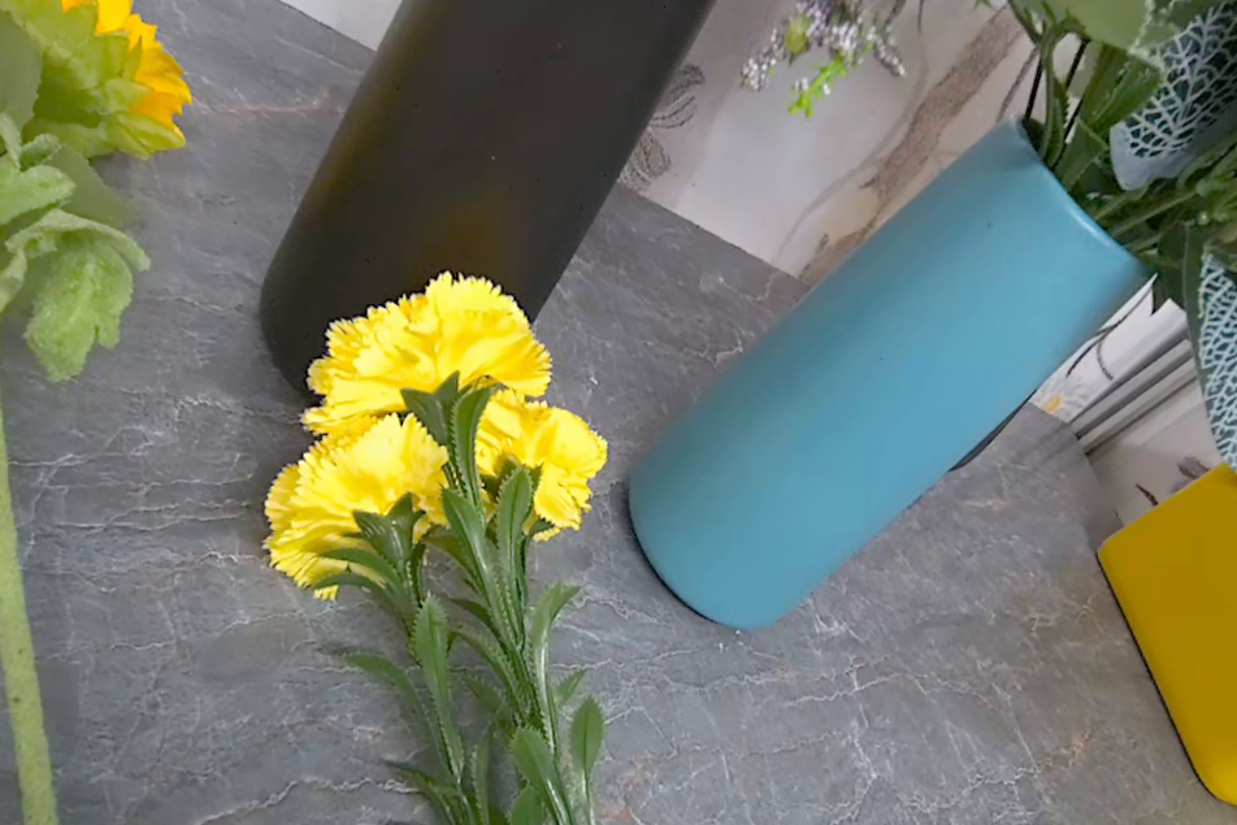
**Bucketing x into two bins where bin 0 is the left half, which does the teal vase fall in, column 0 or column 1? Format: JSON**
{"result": "column 1"}

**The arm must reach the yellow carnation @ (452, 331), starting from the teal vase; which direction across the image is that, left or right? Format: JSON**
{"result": "left"}

